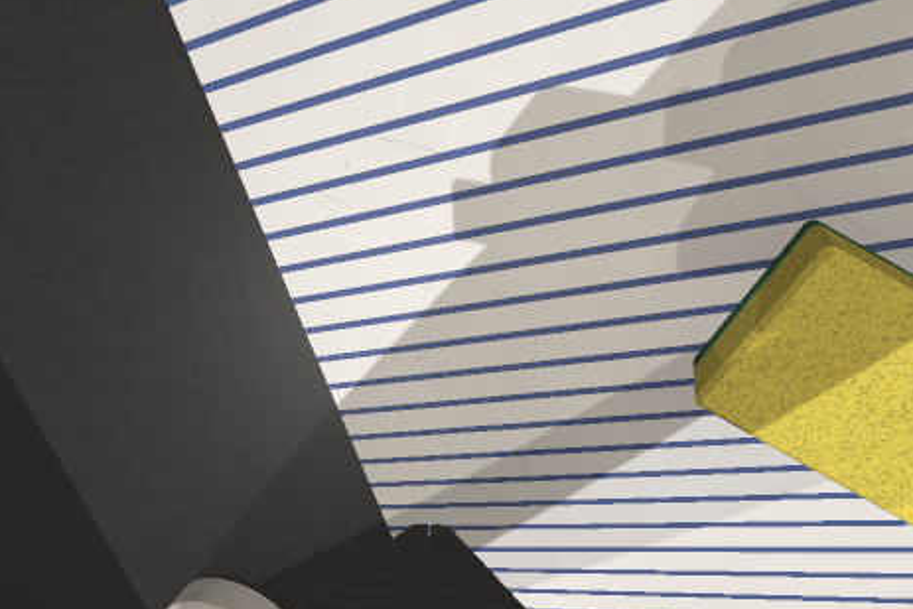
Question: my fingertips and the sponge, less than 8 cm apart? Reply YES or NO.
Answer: NO.

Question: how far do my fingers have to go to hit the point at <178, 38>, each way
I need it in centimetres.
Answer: I'd say 9.9 cm left, 13.1 cm up and 12.1 cm forward.

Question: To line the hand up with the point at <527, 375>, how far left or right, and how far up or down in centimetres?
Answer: 3.1 cm right and 0.5 cm up in the tool frame.

